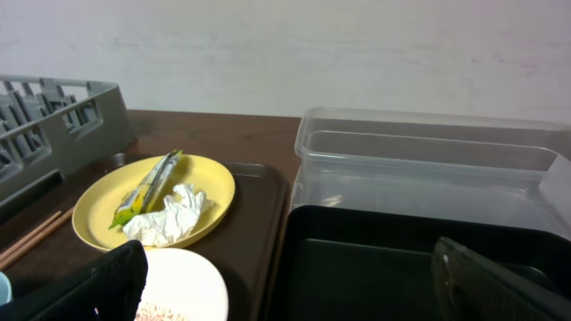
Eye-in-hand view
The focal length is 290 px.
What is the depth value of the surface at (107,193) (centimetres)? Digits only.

37.4

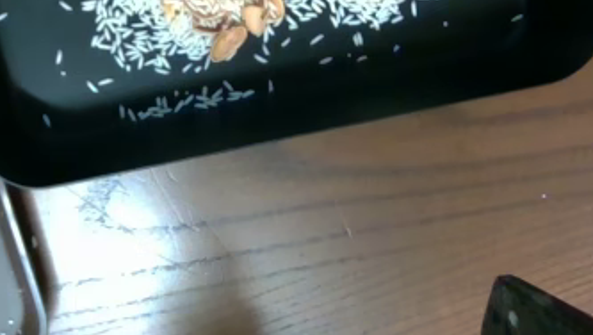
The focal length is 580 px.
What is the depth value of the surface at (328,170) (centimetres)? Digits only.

30.9

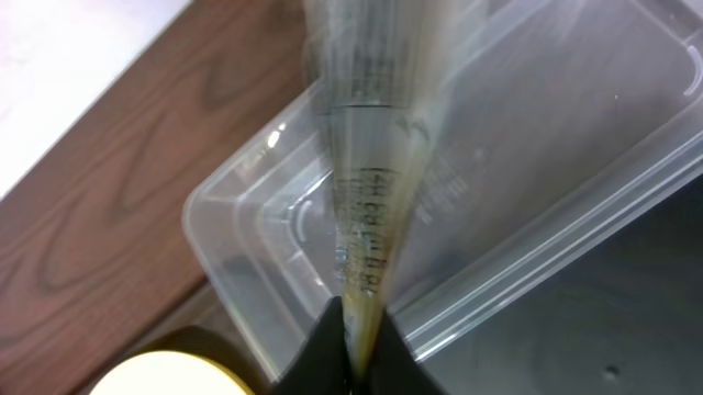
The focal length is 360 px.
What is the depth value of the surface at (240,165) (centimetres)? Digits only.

19.4

